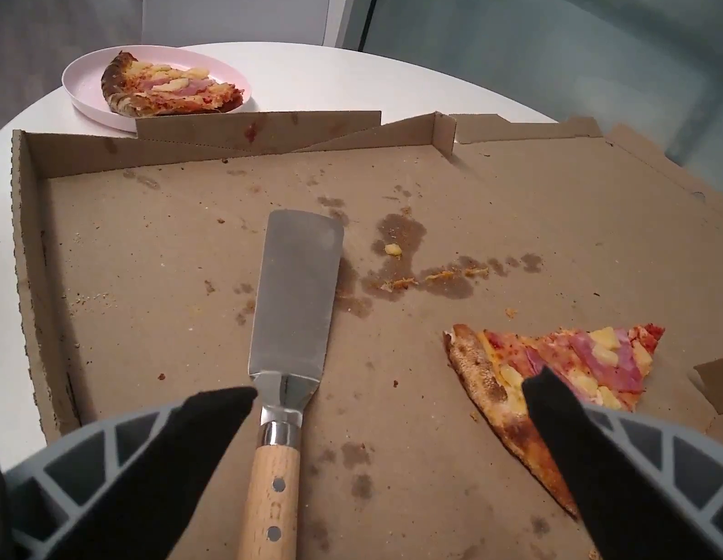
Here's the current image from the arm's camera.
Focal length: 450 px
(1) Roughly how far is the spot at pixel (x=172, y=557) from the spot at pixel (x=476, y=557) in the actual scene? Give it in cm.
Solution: Around 14.1cm.
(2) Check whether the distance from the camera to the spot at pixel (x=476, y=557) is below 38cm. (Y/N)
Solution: Y.
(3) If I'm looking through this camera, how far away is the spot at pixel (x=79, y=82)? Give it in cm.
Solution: Around 42.8cm.
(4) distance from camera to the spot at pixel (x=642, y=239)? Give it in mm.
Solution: Around 499mm.
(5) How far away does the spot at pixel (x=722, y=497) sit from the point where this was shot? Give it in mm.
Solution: Around 58mm.
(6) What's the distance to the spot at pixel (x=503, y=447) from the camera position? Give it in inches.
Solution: Around 10.0in.
